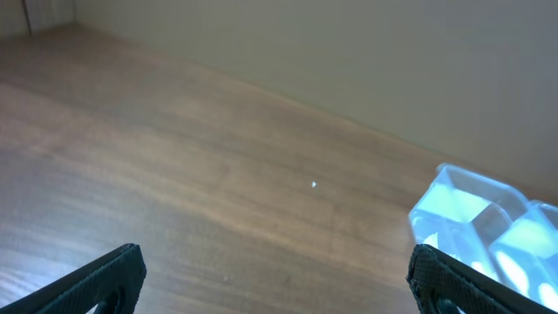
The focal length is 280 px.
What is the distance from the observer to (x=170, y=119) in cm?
45.8

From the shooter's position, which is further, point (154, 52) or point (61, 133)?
point (154, 52)

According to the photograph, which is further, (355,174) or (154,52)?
(154,52)

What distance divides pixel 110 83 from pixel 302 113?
1.190 feet

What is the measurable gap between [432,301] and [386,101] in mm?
576

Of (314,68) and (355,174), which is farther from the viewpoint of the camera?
(314,68)

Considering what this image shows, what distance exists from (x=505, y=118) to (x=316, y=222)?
489mm

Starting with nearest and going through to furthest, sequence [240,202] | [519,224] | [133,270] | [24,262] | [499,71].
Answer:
[133,270]
[24,262]
[240,202]
[519,224]
[499,71]

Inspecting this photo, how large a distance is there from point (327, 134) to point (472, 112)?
0.309 meters

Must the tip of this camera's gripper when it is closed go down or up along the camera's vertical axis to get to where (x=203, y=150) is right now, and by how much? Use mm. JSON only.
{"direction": "up", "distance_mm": 44}

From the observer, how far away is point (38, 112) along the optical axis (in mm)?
388

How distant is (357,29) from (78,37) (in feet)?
1.860

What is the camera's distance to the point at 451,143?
63.3 cm

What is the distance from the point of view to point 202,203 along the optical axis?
0.350 meters

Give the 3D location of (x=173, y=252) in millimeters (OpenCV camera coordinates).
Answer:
(-109, 98, 292)

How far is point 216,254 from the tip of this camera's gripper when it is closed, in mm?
231

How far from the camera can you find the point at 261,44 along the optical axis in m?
0.585

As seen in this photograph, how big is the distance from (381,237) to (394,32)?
374 millimetres

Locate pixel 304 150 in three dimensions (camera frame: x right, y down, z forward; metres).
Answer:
(0.045, -0.012, 0.500)

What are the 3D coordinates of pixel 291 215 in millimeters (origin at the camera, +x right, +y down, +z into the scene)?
(17, 78, 377)

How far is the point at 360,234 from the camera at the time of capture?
0.386 metres

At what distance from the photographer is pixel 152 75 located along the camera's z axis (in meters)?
0.546

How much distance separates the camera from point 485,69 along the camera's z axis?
1.734 feet

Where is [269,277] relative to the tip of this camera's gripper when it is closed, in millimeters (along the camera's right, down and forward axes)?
(-9, 94, 206)

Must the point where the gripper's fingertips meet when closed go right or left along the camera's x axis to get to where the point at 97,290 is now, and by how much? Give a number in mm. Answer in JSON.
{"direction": "left", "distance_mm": 46}

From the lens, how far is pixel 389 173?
524 millimetres

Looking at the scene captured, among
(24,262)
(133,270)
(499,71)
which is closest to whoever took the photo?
(133,270)
